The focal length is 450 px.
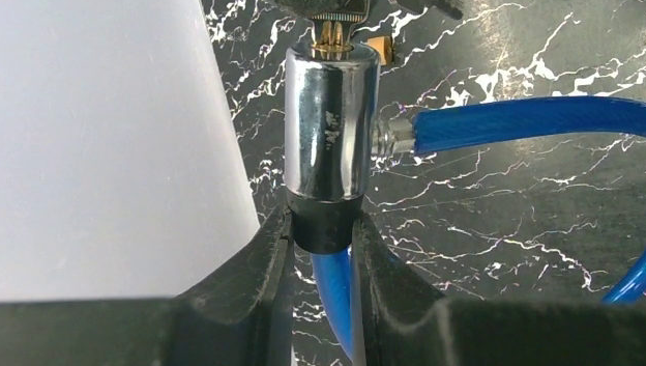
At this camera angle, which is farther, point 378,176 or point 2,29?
point 2,29

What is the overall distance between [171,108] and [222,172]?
13.3 centimetres

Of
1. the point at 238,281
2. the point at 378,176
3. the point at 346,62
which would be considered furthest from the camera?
the point at 378,176

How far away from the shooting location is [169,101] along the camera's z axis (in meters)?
0.72

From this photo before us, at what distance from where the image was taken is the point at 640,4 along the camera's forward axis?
301 mm

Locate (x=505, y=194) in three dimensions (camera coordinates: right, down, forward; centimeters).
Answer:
(16.8, 1.0, 40.9)

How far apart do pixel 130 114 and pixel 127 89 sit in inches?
1.57

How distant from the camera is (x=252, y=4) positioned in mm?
647

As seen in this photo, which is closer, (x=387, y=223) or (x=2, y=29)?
(x=387, y=223)

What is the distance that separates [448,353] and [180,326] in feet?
0.07

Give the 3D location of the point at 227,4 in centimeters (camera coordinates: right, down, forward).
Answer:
(-15.2, -28.2, 69.9)

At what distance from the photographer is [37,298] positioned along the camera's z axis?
0.58 m

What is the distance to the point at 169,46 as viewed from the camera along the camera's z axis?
741mm

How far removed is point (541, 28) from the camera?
35.3 cm

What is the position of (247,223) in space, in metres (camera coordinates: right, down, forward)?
(-0.129, 0.068, 0.775)

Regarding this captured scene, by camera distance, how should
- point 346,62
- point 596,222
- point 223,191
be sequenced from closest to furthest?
point 346,62 < point 596,222 < point 223,191

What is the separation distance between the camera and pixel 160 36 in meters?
0.73

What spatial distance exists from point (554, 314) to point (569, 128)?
0.13 meters

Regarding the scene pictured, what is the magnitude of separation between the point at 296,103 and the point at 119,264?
613 millimetres

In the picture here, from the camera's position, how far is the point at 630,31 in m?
0.31

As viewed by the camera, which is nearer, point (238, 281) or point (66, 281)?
point (238, 281)

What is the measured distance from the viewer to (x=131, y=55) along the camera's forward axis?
70.1cm

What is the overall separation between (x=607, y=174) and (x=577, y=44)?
10.4 centimetres
